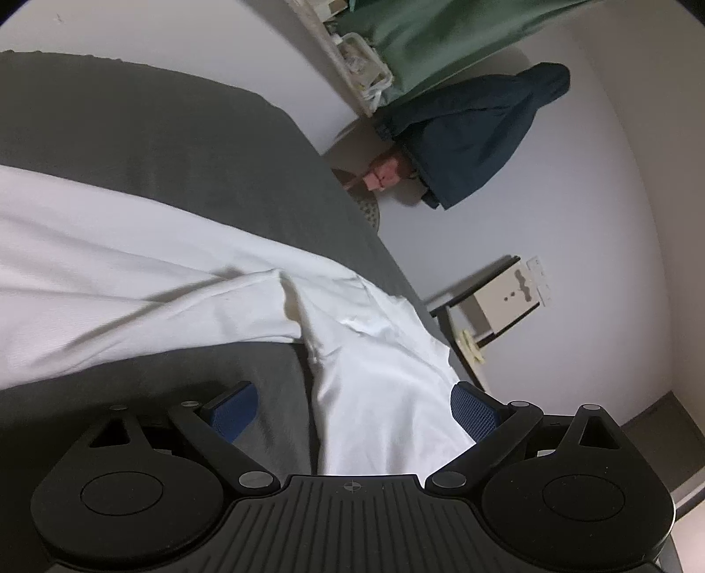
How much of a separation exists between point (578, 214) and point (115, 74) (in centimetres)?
213.4

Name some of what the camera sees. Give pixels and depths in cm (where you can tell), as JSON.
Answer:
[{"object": "dark blue jacket", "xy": [476, 146], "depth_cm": 121.0}, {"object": "white shirt", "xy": [185, 287]}, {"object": "small side table", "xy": [494, 304], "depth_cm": 181.3}, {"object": "dark grey bed", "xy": [168, 132], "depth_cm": 16.8}]

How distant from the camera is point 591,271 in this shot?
171.1cm

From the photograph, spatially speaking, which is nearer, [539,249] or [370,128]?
[370,128]

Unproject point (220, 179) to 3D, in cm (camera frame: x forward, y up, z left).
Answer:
(20.2, 8.8, 9.1)

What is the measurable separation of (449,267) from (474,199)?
0.420m

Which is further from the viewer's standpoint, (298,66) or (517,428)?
(298,66)

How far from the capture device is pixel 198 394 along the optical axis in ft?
0.369

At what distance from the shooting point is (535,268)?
5.781ft

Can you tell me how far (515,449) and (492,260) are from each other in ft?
6.211

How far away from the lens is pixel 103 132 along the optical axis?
11.4cm

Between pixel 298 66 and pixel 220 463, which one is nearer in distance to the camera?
pixel 220 463

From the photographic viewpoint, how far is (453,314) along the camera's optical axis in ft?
6.095

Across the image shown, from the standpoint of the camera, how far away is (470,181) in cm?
131.9

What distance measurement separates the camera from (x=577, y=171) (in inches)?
57.79

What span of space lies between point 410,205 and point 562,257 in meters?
1.009

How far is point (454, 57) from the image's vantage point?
0.978m

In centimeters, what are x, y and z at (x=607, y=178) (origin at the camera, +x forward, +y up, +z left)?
(144.7, 78.1, -156.4)
